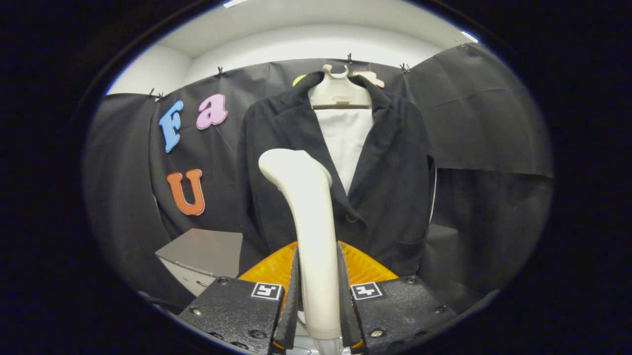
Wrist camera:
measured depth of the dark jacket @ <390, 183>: 28.8cm.
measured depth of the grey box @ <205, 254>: 41.5cm.
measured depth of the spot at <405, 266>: 31.7cm.
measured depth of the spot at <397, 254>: 30.5cm.
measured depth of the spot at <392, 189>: 28.9cm.
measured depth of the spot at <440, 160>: 62.9cm.
